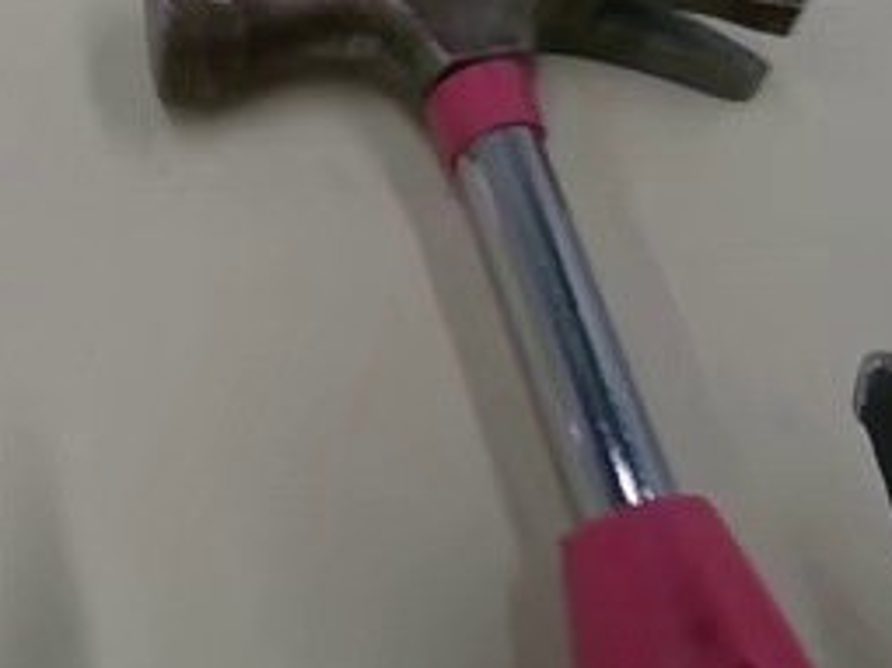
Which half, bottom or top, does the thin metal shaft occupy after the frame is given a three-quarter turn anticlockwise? bottom
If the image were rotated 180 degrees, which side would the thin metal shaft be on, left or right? left
